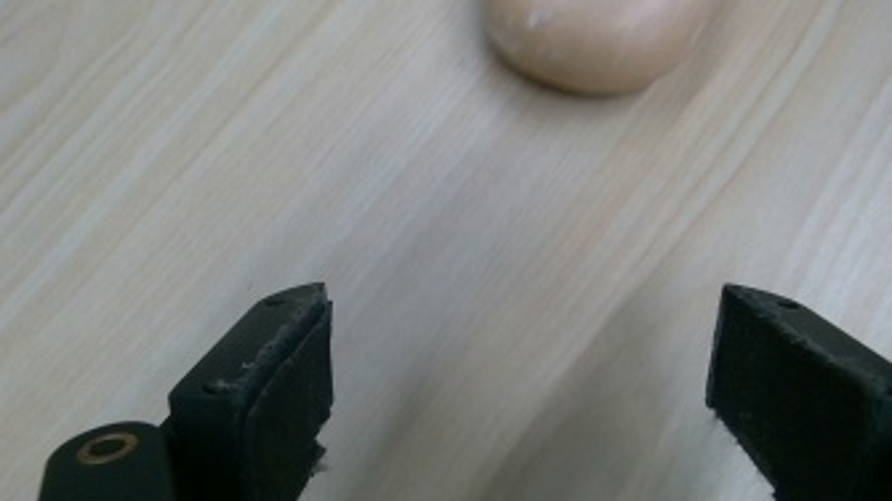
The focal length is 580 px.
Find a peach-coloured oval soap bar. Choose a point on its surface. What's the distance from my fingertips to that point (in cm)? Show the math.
Where the fingertips would meet: at (520, 323), depth ≈ 11.4 cm
Peach-coloured oval soap bar: at (595, 25), depth ≈ 12.3 cm
Forward = object depth − fingertip depth = 12.3 − 11.4 = 0.9 cm
Right of the fingertips ≈ 1.7 cm
Down from the fingertips ≈ -6.3 cm
Straight-line distance = √(forward² + right² + down²) = √(0.9² + 1.7² + (-6.3)²) = 6.6 cm
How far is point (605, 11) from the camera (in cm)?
12.2
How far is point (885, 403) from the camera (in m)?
0.063
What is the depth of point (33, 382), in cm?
13.3
